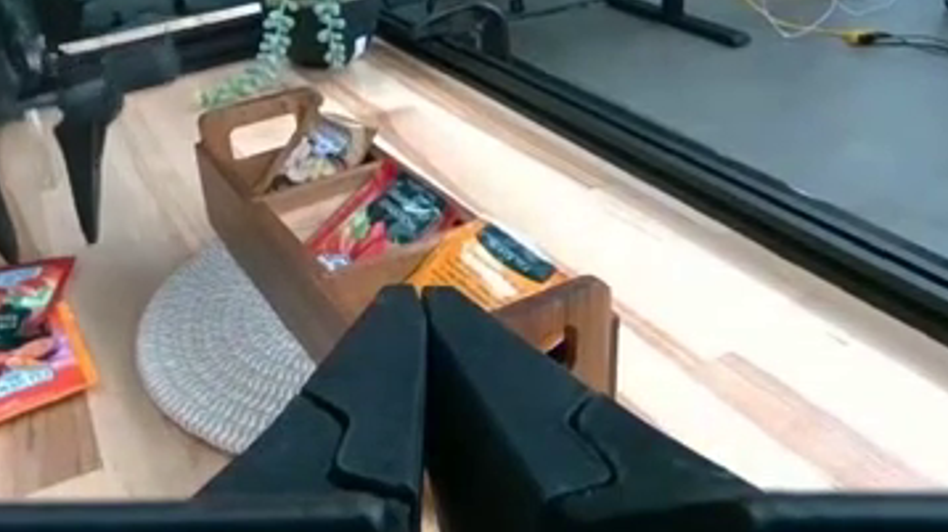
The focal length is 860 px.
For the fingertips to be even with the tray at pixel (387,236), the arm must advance 0.246 metres.
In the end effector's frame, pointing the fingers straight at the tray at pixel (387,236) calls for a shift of 0.005 metres right and 0.102 metres down.
